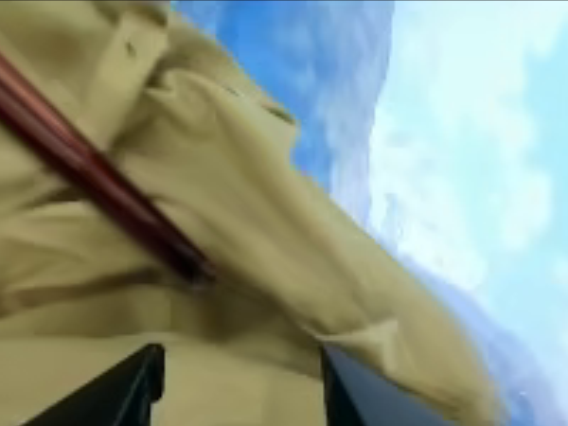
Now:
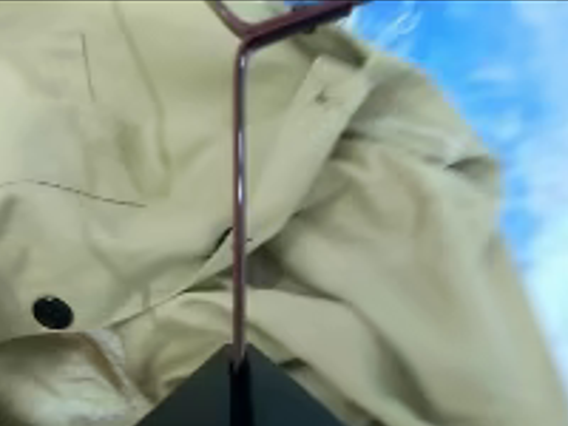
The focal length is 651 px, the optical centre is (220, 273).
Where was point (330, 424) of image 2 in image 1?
on the gripper
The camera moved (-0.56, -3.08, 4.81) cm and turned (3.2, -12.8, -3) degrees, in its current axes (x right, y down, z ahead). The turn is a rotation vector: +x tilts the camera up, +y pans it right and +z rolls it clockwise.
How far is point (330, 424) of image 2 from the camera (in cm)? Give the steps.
Same point in image 1: it moves with the camera, so can't triangulate
Depth by eye ≈ 11.9 cm
